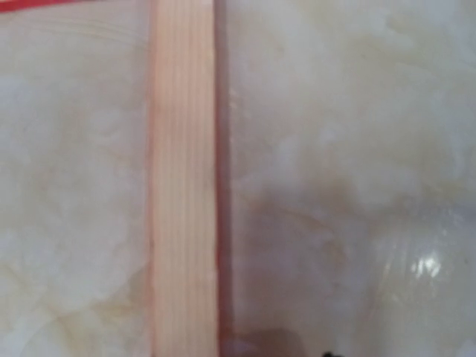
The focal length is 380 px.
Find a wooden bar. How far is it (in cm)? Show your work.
Position in the image: (182, 204)
Edges: (150, 178), (215, 178)
Span in pixels = 215 - 150 = 65 px
Physical span: about 1.9 cm
Distance from the camera = focal length * physical span / span in pixels = 380 * 1.9 / 65 = 11.1 cm
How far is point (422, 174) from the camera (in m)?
0.110
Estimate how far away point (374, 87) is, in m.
0.113
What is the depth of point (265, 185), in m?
0.110
